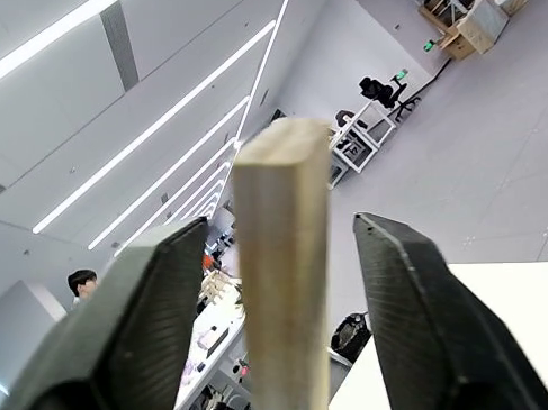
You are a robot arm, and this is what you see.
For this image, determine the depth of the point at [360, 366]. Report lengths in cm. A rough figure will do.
About 70 cm.
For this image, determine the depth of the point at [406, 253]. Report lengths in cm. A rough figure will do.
About 7 cm.
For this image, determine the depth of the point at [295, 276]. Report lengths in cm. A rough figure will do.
About 9 cm.
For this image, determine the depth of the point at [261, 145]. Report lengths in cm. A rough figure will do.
About 9 cm.
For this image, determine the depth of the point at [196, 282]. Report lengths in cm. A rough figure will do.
About 9 cm.
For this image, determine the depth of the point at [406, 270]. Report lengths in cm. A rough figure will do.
About 7 cm.
